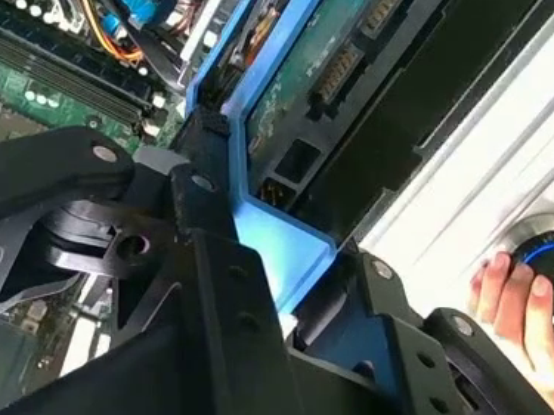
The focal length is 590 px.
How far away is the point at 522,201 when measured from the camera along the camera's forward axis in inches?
18.52

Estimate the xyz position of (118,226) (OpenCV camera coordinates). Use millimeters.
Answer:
(-28, 3, 100)

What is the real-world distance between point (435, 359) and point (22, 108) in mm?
362

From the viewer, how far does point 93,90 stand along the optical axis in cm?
36.6

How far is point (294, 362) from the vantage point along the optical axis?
0.287ft

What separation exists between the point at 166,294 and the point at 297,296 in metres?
0.042

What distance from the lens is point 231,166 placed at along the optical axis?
13.4 cm

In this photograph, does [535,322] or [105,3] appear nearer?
[105,3]

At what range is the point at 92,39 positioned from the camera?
13.46 inches

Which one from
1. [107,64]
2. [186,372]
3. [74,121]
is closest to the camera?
[186,372]

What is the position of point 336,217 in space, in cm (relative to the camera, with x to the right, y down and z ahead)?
(1.3, 0.2, 12.9)

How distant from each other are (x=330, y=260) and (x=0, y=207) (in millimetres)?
69

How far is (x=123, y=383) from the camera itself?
0.228ft

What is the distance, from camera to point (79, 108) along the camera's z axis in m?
0.388

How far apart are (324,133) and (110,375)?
0.073m

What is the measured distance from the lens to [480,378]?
0.110 metres

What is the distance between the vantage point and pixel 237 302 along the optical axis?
3.27 inches

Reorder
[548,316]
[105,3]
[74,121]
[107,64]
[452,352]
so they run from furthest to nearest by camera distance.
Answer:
[548,316]
[74,121]
[107,64]
[105,3]
[452,352]

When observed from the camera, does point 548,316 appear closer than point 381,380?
No

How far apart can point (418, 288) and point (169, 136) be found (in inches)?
9.84

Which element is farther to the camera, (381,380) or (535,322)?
(535,322)

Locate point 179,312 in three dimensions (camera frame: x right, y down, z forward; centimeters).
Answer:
(-1.4, 1.5, 8.5)

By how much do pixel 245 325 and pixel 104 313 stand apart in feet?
1.429
